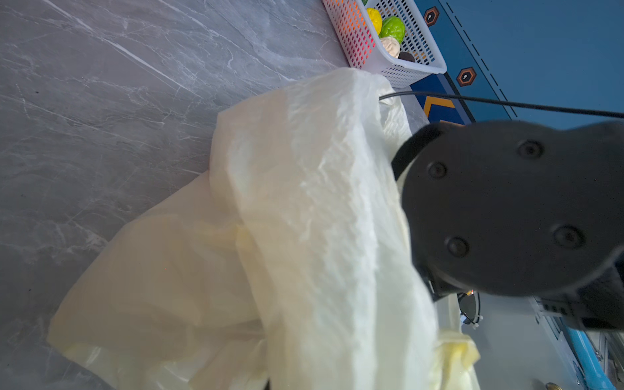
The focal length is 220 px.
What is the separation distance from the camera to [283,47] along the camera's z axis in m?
0.46

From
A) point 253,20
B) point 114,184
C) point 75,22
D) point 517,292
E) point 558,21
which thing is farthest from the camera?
point 558,21

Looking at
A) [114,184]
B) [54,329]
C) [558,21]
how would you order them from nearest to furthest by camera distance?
1. [54,329]
2. [114,184]
3. [558,21]

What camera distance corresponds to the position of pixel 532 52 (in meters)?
0.54

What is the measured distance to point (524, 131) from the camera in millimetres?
83

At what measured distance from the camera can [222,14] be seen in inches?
15.74

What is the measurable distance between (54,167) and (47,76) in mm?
107

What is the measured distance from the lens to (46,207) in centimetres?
21.2

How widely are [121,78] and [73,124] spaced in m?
0.08

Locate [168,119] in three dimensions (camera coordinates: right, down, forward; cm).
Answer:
(-19.6, -9.6, 29.6)

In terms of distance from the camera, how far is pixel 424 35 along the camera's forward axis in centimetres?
60.0

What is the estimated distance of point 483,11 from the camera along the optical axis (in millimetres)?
578

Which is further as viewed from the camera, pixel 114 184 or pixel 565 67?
pixel 565 67

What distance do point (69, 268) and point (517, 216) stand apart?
1.098 feet

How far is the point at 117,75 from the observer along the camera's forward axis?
28.0 cm

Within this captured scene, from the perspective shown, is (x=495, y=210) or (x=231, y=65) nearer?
(x=495, y=210)

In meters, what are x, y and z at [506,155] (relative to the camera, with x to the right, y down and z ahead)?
(0.070, -0.013, 0.084)

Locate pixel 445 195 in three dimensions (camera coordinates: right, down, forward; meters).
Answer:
(0.050, 0.000, 0.086)

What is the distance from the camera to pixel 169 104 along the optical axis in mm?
303

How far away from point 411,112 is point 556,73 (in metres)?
0.30

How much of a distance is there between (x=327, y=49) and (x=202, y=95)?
0.34 metres

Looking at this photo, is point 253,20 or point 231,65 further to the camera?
point 253,20
